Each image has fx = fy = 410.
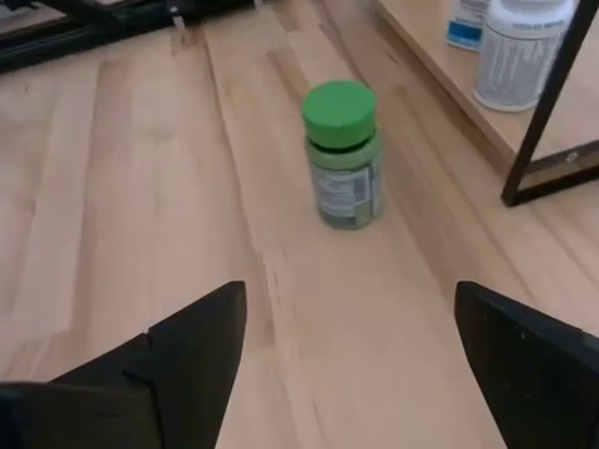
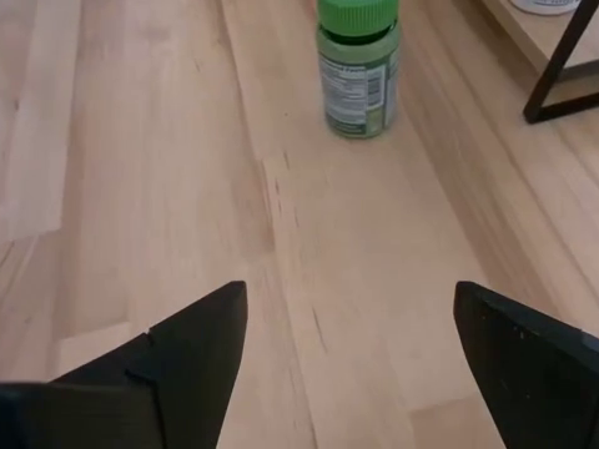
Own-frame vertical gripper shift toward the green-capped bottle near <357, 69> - up
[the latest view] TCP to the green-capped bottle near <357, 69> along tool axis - 0.15 meters
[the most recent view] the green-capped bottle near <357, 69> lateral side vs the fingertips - right
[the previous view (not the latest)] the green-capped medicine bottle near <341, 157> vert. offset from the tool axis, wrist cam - up 0.01 meters
